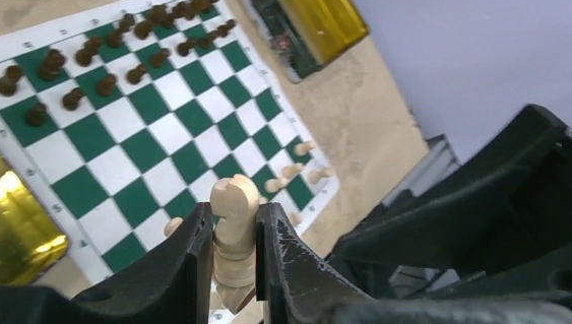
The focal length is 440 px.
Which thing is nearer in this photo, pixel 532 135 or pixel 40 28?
pixel 532 135

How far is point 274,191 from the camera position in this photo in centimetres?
51.6

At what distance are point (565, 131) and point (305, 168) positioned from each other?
1.250ft

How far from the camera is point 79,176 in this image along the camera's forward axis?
1.221 feet

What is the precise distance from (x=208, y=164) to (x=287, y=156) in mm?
119

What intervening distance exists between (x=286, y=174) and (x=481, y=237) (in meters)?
0.32

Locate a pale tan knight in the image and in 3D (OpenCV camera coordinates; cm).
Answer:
[235, 246], at (-1.3, 2.0, 10.7)

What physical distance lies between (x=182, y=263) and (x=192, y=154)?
1.226ft

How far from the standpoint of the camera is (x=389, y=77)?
784 millimetres

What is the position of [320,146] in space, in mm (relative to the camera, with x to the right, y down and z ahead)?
(46, -22, 601)

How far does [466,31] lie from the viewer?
743mm

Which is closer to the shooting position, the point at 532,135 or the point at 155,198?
the point at 532,135

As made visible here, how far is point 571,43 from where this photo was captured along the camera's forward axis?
2.182ft

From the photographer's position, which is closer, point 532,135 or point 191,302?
point 191,302

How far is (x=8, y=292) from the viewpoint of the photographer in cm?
3.3

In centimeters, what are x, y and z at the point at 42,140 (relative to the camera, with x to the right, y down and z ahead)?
(-20.7, -1.8, 35.9)

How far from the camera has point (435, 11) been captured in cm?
75.8

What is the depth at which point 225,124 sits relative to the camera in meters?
0.50
